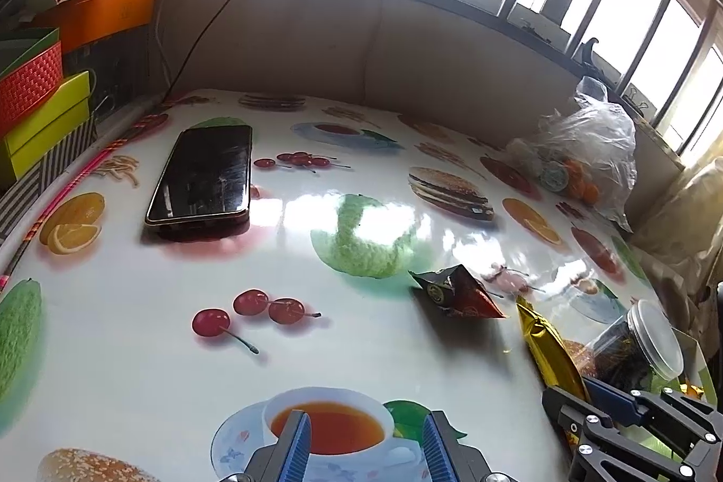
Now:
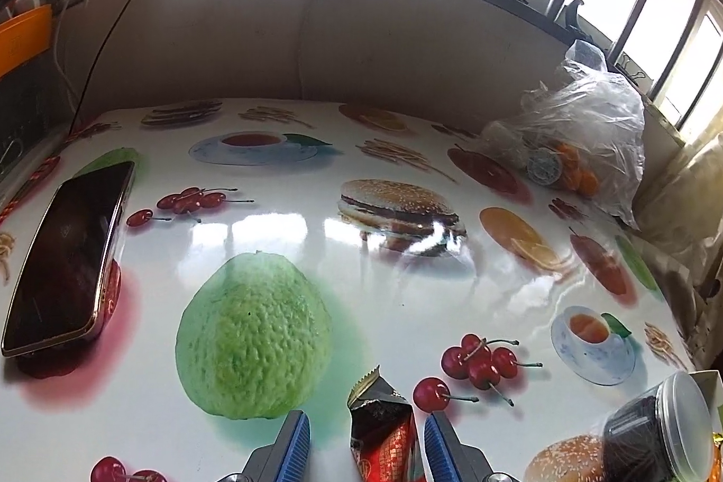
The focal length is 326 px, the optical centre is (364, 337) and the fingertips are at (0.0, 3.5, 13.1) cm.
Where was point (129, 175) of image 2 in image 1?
[251, 134]
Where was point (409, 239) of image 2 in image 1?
[455, 207]
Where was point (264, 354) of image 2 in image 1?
[371, 246]
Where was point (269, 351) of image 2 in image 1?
[374, 245]
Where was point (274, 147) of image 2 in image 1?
[355, 136]
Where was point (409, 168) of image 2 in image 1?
[452, 165]
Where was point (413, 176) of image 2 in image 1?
[456, 171]
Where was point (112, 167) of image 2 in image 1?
[231, 127]
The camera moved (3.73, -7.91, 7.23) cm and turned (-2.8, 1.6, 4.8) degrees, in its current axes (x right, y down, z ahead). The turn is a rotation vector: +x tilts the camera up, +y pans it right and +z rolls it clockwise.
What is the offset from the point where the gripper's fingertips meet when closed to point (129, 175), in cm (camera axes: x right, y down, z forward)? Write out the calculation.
In image 1: (251, 134)
Lens distortion: too large to triangulate
Depth ≈ 16.6 cm
Right of the camera ≈ -16.8 cm
Down from the camera ≈ -11.6 cm
Offset = (right, down, depth) - fingertips = (-16.8, -11.6, 16.6) - (0.0, 3.5, 13.1) = (-16.8, -15.1, 3.5) cm
Between the fingers? no
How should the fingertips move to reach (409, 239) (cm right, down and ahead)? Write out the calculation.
In image 1: (455, 207)
Lens distortion: too large to triangulate
Depth ≈ 19.9 cm
Right of the camera ≈ 2.9 cm
Down from the camera ≈ -6.2 cm
Offset = (right, down, depth) - fingertips = (2.9, -6.2, 19.9) - (0.0, 3.5, 13.1) = (2.9, -9.7, 6.8) cm
Between the fingers? no
